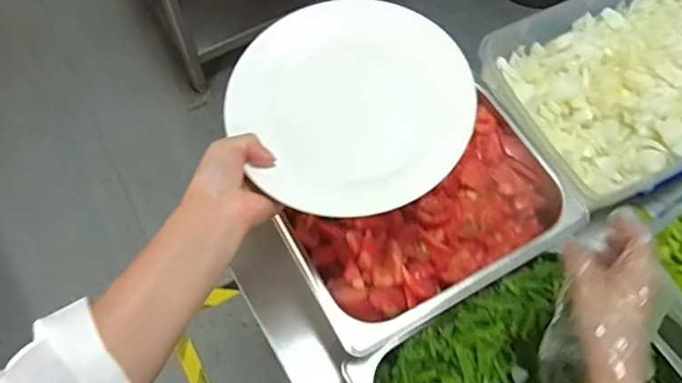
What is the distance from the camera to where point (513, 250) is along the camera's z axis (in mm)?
576

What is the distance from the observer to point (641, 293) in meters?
0.409

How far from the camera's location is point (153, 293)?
14.85 inches

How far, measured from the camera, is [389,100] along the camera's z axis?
49.3cm

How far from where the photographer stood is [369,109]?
1.614 feet

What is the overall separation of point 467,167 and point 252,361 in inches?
37.51

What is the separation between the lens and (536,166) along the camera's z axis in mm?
641

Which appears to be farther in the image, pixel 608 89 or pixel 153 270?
pixel 608 89

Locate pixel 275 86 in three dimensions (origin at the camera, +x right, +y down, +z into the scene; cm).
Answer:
(-6.2, -9.8, 49.4)

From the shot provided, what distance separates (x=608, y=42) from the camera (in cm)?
74.8

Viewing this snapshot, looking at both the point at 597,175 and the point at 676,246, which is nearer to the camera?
the point at 676,246

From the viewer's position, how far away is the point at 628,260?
17.01 inches

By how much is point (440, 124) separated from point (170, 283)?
26.5cm

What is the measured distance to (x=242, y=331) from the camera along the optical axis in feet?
4.591

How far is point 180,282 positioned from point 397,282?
0.248 meters

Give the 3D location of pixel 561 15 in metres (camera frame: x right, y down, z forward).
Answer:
(0.315, -0.252, 0.761)

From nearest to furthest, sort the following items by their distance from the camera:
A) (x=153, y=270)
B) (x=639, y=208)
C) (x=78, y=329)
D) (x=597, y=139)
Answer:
1. (x=78, y=329)
2. (x=153, y=270)
3. (x=639, y=208)
4. (x=597, y=139)

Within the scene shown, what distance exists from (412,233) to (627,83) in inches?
15.82

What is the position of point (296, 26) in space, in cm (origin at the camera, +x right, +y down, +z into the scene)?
(-4.3, -15.8, 50.9)

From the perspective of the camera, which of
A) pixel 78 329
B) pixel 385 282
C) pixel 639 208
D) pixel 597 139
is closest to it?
pixel 78 329

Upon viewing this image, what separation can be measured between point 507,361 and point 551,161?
0.246 m

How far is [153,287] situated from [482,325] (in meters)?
0.346
